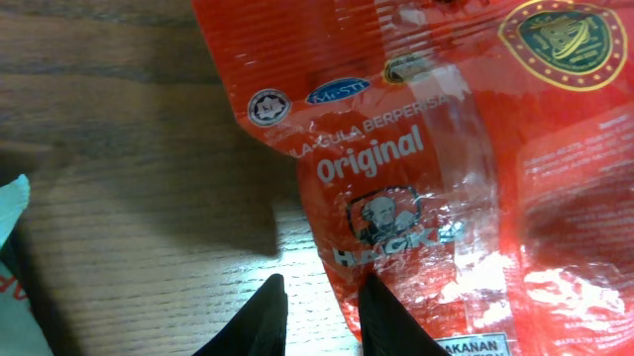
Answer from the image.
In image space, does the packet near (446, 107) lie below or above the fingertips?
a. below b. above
b
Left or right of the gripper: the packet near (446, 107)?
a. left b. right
b
